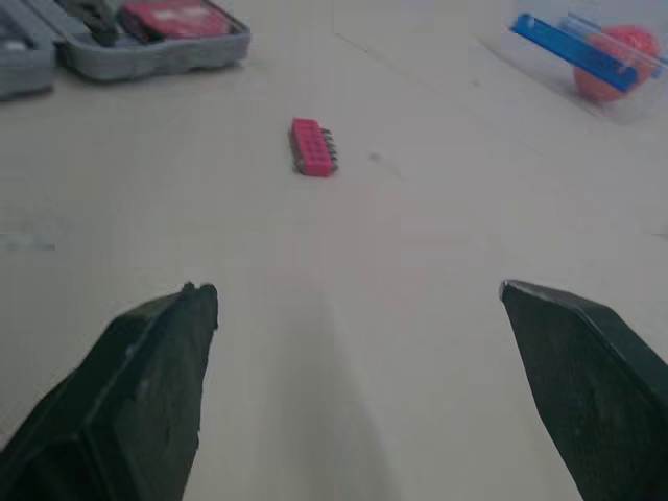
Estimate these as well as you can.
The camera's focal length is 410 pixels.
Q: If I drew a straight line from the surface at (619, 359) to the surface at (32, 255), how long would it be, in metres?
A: 0.169
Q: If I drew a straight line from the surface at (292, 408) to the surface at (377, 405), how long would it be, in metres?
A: 0.028
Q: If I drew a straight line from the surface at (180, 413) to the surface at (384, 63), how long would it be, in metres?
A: 0.352
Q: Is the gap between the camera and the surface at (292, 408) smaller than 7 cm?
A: nope
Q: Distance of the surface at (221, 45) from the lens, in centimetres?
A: 26.3
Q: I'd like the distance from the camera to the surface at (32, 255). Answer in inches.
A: 5.6
